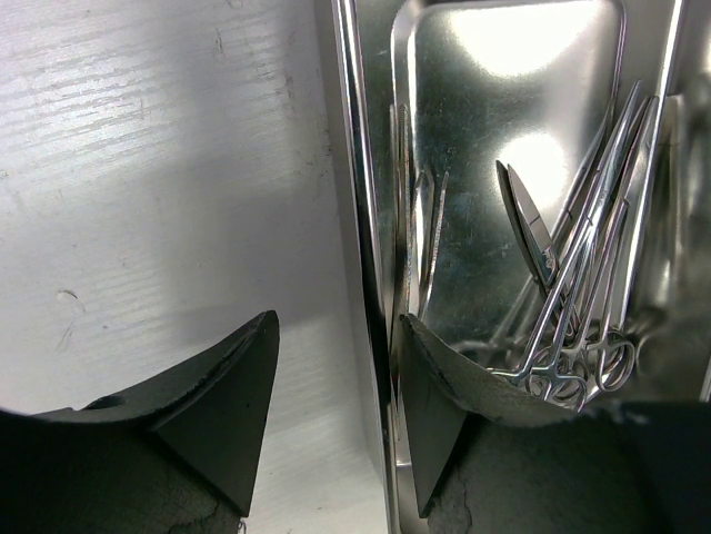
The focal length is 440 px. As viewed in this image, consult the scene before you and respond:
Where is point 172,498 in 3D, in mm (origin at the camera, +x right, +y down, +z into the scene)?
(-28, 35, 67)

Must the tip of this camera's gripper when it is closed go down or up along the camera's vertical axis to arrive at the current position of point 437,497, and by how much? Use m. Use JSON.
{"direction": "down", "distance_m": 0.025}

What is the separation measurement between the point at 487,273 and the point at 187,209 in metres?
0.120

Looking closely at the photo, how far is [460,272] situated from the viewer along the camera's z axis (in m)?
0.180

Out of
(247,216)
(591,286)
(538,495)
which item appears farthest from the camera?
(591,286)

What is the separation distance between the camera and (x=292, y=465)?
0.194m

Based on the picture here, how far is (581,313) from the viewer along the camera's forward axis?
0.682 feet

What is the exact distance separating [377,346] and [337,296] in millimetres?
28

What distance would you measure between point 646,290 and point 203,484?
0.720ft

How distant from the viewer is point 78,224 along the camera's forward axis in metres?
0.131

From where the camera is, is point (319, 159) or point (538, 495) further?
point (319, 159)

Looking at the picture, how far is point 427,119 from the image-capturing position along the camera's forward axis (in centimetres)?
15.1

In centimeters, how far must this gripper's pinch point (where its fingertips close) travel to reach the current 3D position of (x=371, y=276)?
2.6

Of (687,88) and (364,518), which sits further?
(364,518)

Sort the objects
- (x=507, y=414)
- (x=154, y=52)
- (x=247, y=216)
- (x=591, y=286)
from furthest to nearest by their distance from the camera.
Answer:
(x=591, y=286)
(x=247, y=216)
(x=154, y=52)
(x=507, y=414)

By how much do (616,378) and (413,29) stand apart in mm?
199

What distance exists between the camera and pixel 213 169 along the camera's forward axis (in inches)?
5.41

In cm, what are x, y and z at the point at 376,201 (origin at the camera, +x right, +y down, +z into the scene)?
(0.8, -2.5, 15.7)

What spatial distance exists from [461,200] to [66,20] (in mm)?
134

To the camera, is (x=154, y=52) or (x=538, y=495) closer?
(x=538, y=495)

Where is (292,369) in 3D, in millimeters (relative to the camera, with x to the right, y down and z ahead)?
(-24, 39, 175)

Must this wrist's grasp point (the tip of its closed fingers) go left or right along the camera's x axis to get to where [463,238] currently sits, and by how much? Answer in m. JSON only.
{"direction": "right", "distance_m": 0.049}

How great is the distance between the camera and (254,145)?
0.454ft

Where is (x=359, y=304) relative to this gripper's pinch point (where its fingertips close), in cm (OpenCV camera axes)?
(0.7, -0.4, 2.3)

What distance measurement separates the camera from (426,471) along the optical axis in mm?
94

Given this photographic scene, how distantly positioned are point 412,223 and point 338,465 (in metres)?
0.118

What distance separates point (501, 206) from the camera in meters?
0.174
